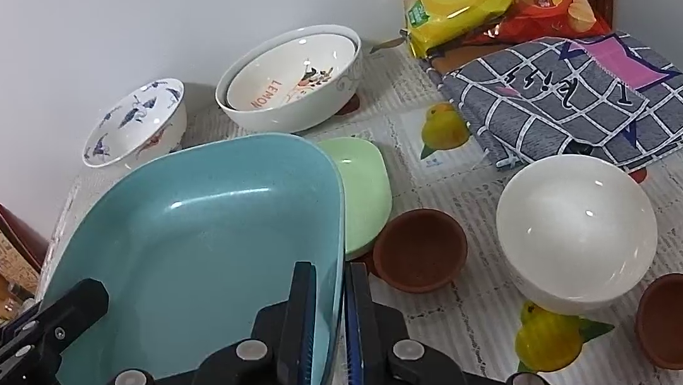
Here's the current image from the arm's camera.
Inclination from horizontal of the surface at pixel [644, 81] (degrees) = 8°
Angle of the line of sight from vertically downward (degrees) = 44°
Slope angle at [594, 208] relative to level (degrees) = 63°
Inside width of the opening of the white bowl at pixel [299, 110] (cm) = 19 cm
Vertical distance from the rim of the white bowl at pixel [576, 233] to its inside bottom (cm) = 5 cm
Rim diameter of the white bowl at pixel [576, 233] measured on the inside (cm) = 11 cm
